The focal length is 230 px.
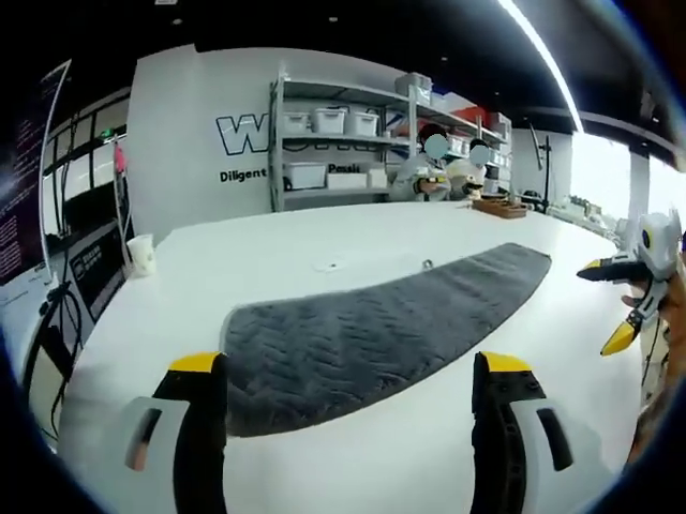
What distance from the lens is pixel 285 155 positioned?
2350mm

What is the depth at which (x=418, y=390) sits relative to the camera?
18.0 centimetres

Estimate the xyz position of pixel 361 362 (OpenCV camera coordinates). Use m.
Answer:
(0.014, 0.102, 0.203)

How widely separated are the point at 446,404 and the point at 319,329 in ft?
0.520

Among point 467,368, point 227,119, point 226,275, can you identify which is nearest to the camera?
point 467,368

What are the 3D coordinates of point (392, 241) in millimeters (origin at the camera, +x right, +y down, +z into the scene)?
(115, -39, 573)

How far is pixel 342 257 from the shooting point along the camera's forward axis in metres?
0.478

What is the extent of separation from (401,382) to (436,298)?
16.2 centimetres

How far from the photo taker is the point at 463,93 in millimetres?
3189

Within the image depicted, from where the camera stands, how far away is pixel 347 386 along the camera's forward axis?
0.580 feet

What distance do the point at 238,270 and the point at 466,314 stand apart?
40.5 cm

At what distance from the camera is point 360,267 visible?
434mm

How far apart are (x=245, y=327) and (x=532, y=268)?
1.854ft

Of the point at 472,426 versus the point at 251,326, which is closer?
the point at 472,426

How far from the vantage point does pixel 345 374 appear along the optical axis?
0.619ft

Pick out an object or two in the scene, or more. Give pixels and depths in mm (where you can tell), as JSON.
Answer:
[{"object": "bench", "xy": [354, 244], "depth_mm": 552}, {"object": "long dark grey towel", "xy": [375, 332], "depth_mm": 246}, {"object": "white cup", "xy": [140, 254]}, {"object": "white table", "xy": [268, 235], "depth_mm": 632}]

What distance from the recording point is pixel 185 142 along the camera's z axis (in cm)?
172.7
